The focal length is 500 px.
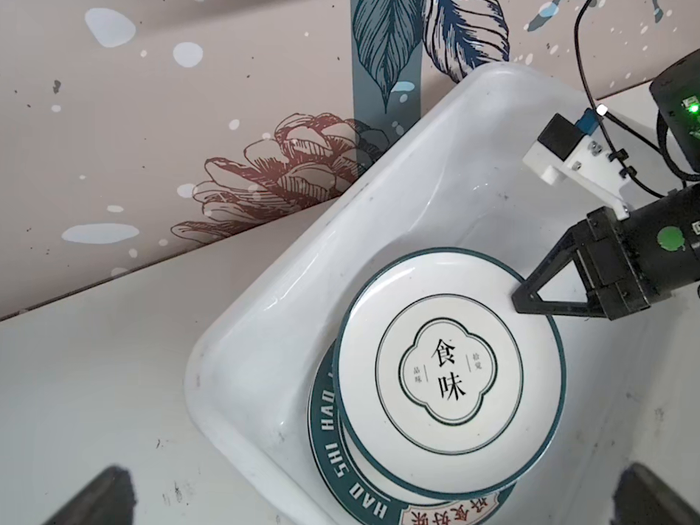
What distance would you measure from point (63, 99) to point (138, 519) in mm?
313

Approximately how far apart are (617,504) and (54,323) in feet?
1.73

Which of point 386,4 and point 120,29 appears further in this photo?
point 386,4

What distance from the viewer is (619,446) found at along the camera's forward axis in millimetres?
432

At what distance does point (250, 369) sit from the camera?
0.37m

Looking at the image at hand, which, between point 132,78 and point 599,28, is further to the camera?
point 599,28

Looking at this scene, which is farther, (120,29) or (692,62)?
(120,29)

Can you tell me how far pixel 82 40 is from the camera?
0.37 metres

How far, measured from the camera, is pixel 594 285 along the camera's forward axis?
1.103ft

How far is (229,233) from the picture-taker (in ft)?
1.89

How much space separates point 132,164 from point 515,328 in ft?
1.21

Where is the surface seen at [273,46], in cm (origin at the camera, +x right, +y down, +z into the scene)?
(-6.9, -18.5, 43.7)

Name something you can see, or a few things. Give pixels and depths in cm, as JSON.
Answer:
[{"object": "central emblem", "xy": [450, 377], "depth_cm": 41.0}]

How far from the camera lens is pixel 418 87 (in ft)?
1.79

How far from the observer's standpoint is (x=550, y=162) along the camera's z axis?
1.219ft

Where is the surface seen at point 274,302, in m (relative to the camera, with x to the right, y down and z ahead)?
(-0.053, 0.024, 0.358)

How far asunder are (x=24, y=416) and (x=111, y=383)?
0.07 meters

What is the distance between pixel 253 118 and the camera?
1.589 feet
